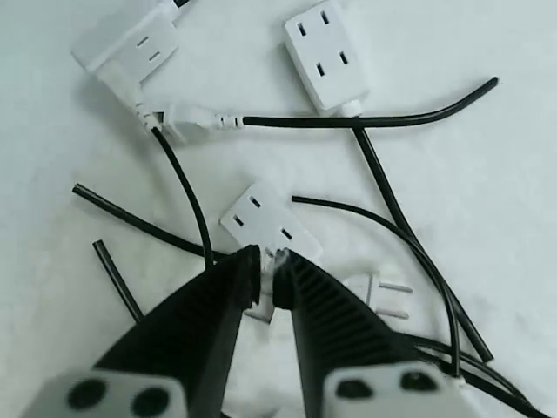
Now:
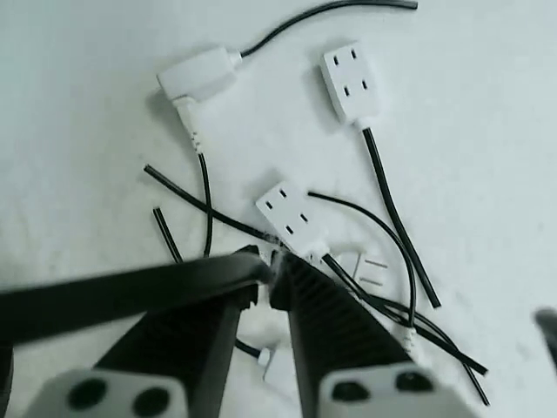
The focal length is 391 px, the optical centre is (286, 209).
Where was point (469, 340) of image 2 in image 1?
[543, 389]
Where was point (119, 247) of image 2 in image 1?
[59, 296]
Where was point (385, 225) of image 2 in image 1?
[402, 233]
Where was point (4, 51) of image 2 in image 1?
out of view
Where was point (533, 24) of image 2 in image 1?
out of view
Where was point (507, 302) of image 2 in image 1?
out of view
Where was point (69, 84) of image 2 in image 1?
out of view
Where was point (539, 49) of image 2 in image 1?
out of view
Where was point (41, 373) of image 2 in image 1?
out of view
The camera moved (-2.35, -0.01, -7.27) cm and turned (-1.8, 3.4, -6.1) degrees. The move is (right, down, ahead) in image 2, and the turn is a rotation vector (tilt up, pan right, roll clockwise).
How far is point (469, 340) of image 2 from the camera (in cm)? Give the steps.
Same point in image 1: (543, 389)
Lens distortion: small
Without the rotation = (543, 389) rotated by (1.8, -3.4, 6.1) degrees = (489, 392)
Shift in y = 392 - 340 = 52 px
Pixels from centre = 392 - 209 = 183 px
Depth = (focal length × move down - pixels from centre × move ahead) / shift = (391 × (-0.01) - 183 × (-7.27)) / 52 = (-3.91 - (-1330.41)) / 52 = 1326.5 / 52 = 25.5 cm
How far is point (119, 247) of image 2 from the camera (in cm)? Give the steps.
Same point in image 1: (59, 296)
Lens distortion: small
Without the rotation = (59, 296) rotated by (1.8, -3.4, 6.1) degrees = (21, 260)
Shift in x = 21 - 119 = -98 px
Pixels from centre = 21 - 286 = -265 px
Depth = (focal length × move right - pixels from centre × move ahead) / shift = (391 × (-2.35) - (-265) × (-7.27)) / (-98) = (-918.85 - 1926.55) / (-98) = -2845.4 / (-98) = 29.0 cm
